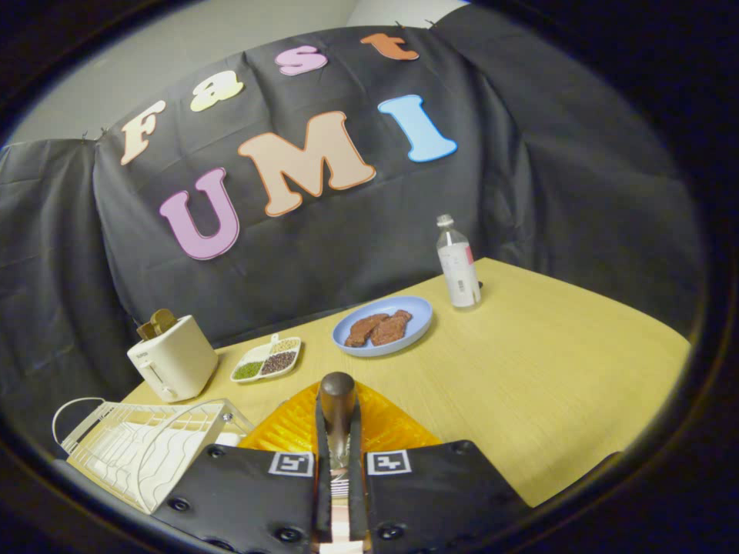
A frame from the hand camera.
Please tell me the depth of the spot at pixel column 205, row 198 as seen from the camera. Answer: 25.9in
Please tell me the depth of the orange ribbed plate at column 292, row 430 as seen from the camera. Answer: 3.3in
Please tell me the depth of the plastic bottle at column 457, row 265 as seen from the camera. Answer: 16.2in
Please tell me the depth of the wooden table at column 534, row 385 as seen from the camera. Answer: 8.6in
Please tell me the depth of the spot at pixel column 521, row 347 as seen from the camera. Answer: 11.5in
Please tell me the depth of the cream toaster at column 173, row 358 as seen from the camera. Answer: 14.1in
